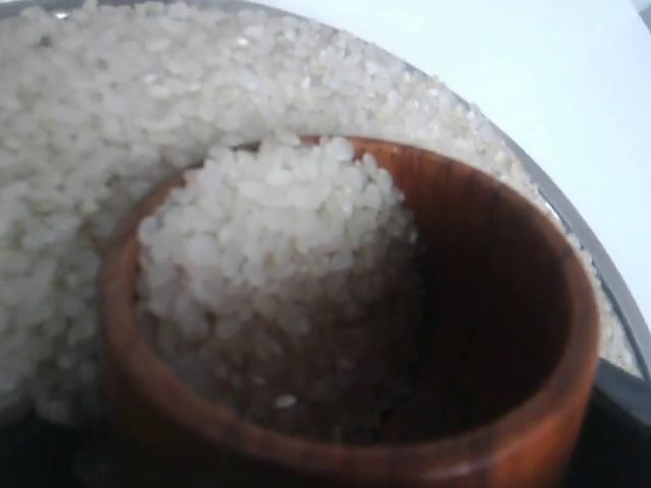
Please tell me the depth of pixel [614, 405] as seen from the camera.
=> Pixel [614, 405] sits about 7.2 centimeters away.
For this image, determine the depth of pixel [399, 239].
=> The camera is 10.4 centimeters from pixel [399, 239].
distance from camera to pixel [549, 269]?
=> Depth: 8.5 centimeters.
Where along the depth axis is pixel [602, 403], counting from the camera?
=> Somewhere near 7.3 centimeters.
